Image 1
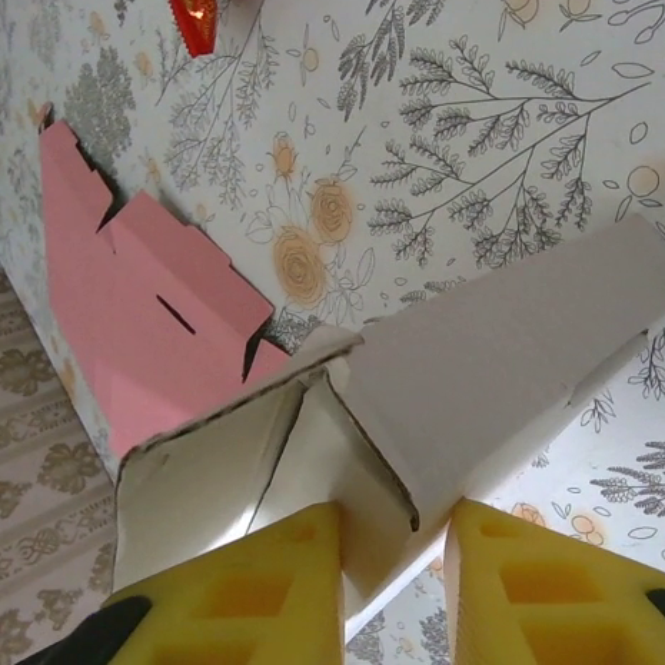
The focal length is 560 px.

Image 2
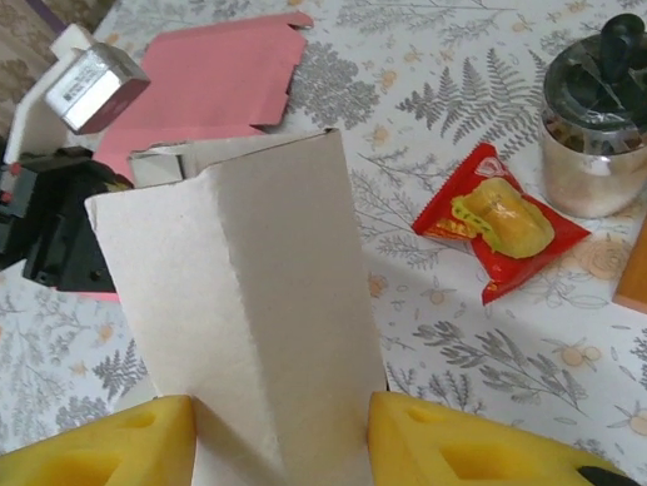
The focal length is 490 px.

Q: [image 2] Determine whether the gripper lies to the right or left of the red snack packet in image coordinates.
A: left
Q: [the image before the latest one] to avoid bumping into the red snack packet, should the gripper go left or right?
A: right
